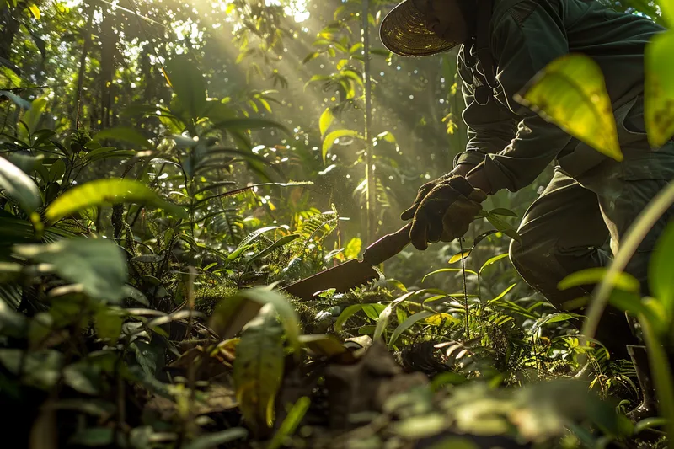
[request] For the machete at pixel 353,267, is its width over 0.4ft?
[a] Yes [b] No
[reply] b
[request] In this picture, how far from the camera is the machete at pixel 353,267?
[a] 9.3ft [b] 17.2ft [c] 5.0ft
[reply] c
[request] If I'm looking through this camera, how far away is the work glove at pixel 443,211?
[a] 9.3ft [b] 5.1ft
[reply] b
